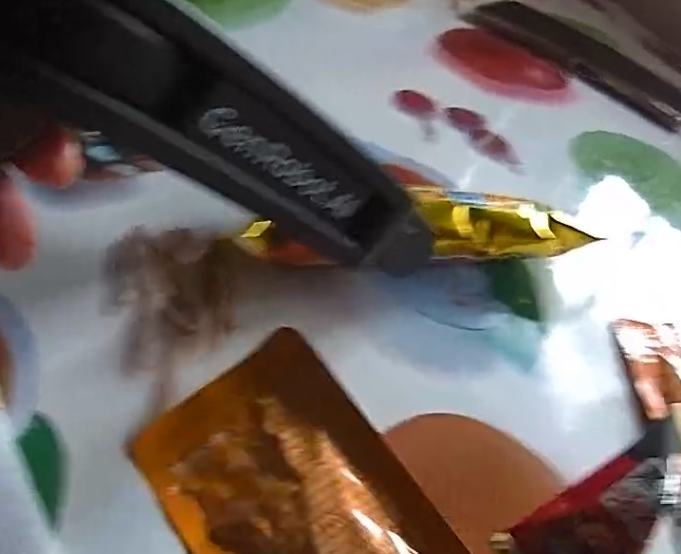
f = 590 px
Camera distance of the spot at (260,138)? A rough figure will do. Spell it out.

three inches

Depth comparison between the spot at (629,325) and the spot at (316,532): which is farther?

the spot at (629,325)

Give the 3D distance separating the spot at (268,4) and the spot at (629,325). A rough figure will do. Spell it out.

eleven inches

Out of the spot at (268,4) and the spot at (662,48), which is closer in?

the spot at (268,4)

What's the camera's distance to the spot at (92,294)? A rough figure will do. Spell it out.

seven inches

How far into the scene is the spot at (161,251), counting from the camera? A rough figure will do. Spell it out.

seven inches

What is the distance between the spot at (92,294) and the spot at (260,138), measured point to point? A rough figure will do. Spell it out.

four inches

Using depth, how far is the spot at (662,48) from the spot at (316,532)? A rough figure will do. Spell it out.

twenty-two inches

